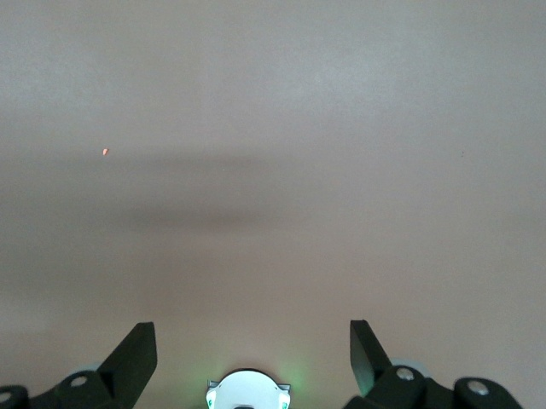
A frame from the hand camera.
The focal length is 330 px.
Q1. Distance of the point at (154,308) from the lens (centimetres)? No need to be exact.
A1. 69 cm

Q2. Where along the depth axis is the point at (220,306), counting from the camera (centimetres)? No need to be exact.
A2. 69 cm

Q3. Estimate depth: the point at (422,282). [centimetres] No need to be exact.
A3. 66 cm

